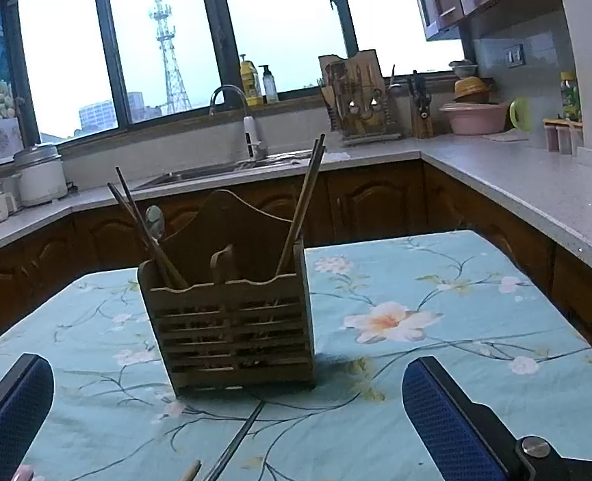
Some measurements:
Pixel (361, 429) nearer to the lens than pixel (322, 317)? Answer: yes
Let me know how far beyond pixel (340, 149) pixel (42, 71) sits along the viewing direction. Answer: around 0.35 m
Checking: how far is pixel (228, 144) from my camera right now? Answer: around 2.03 m
Where along the depth axis is pixel (69, 63), counting from the camera? Answer: around 2.10 m
What distance separates pixel (69, 63) from pixel (361, 429)? Answer: around 2.56 m
What's the spatial distance between pixel (454, 64) and pixel (322, 317)? Answer: around 1.87 m
From the camera, how far is pixel (454, 64)? Answer: around 1.90 m
